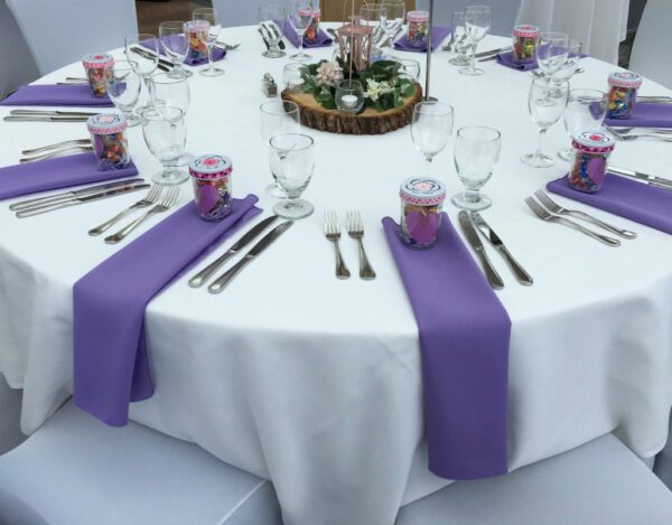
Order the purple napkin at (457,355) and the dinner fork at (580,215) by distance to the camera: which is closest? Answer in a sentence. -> That's the purple napkin.
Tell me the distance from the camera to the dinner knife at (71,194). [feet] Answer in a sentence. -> I'd say 6.2 ft.
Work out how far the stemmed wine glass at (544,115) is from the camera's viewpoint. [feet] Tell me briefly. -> Close to 6.6 ft.
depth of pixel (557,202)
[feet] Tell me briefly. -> About 6.2 ft from the camera.
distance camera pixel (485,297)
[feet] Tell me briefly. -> Roughly 5.3 ft.
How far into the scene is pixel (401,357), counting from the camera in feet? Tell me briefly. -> Maybe 5.1 ft.
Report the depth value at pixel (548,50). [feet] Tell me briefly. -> 7.7 ft or so.
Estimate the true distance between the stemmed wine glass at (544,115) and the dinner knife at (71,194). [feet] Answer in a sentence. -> I get 3.0 ft.
